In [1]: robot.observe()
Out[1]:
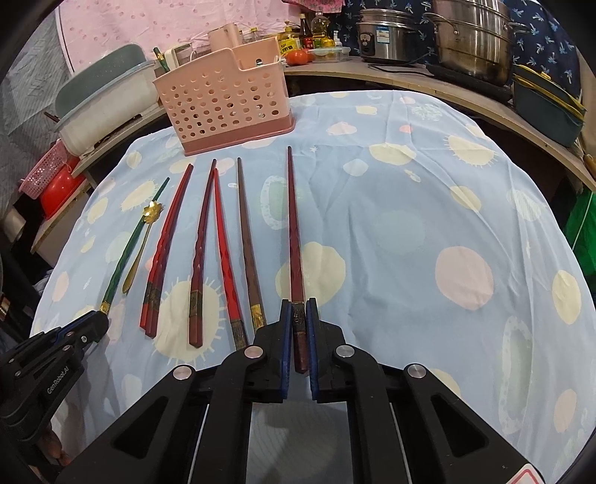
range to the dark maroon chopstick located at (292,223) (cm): 17.7
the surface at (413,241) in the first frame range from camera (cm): 14.9
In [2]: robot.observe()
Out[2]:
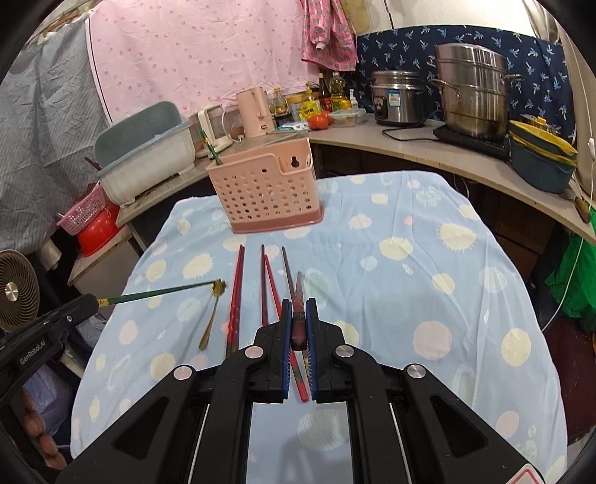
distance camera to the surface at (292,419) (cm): 17.9
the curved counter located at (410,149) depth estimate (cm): 59.6
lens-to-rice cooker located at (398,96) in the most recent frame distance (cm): 72.5
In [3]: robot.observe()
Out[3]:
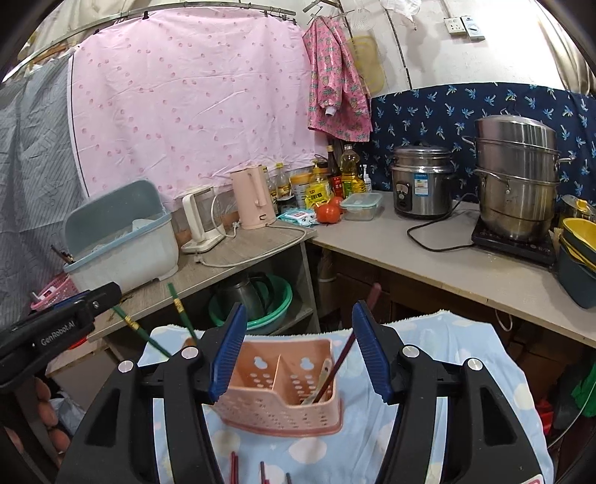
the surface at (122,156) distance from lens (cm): 62.4
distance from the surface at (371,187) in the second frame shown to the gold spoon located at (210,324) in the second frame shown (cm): 40.0
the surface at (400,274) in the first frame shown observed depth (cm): 13.6
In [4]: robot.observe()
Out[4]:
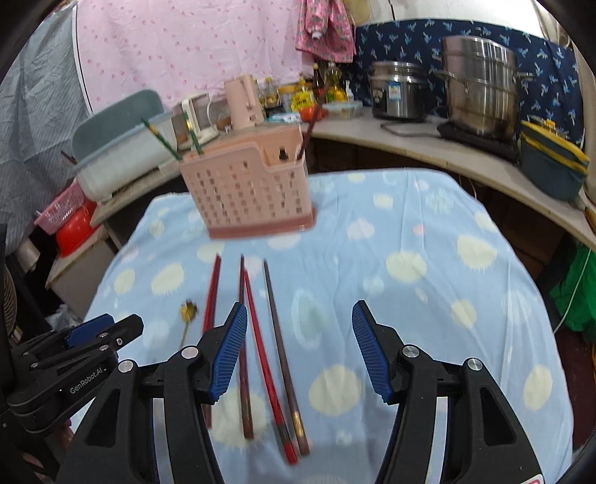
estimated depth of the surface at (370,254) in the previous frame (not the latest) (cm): 61.6
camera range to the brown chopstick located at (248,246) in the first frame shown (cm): 17.2
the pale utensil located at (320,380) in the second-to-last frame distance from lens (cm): 24.2
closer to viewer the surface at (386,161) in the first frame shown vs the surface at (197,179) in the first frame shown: surface at (386,161) in the first frame shown
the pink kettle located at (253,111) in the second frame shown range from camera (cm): 90.5
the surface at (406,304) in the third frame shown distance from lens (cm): 66.2
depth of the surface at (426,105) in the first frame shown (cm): 28.7
